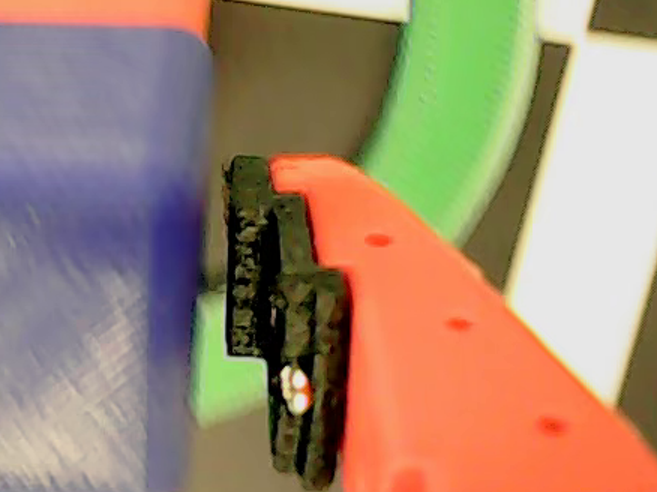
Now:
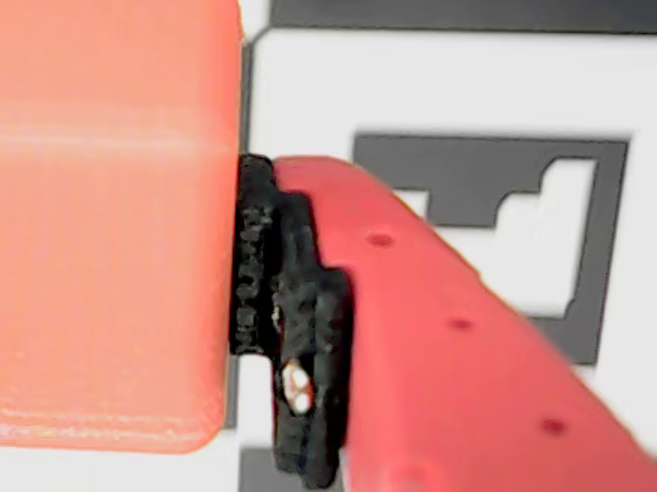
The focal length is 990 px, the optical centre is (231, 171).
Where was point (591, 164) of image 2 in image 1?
out of view
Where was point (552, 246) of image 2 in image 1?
out of view
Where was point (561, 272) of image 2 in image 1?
out of view
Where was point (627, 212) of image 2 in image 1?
out of view
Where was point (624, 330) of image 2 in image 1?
out of view
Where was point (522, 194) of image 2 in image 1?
out of view
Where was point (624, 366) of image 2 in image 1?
out of view
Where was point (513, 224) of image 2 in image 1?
out of view
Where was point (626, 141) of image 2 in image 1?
out of view
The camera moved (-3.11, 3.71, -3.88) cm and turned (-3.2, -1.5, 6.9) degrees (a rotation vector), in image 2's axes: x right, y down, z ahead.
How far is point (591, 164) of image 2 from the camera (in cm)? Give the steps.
In image 1: out of view, so can't triangulate
Depth ~ 13.9 cm
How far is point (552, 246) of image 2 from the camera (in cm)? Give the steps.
In image 1: out of view, so can't triangulate
Depth ~ 14.4 cm
